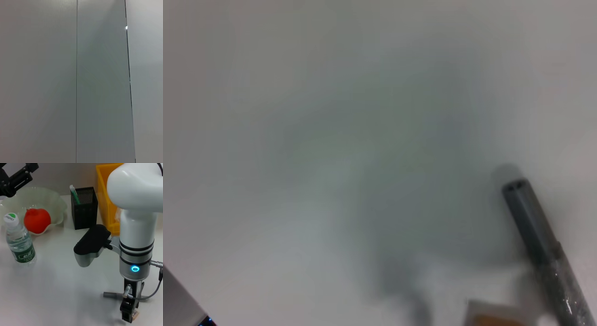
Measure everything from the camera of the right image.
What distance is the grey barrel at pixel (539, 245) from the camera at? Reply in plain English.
Seen from the camera, the grey barrel at pixel (539, 245) lies at a depth of 16.3cm.
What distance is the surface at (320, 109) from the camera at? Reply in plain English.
Seen from the camera, the surface at (320, 109) lies at a depth of 17.7cm.
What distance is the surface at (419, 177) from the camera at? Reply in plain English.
Seen from the camera, the surface at (419, 177) lies at a depth of 17.7cm.
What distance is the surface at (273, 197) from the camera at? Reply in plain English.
Seen from the camera, the surface at (273, 197) lies at a depth of 18.9cm.
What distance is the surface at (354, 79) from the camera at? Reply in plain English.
Seen from the camera, the surface at (354, 79) lies at a depth of 17.2cm.
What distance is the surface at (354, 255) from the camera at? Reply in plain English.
Seen from the camera, the surface at (354, 255) lies at a depth of 18.9cm.
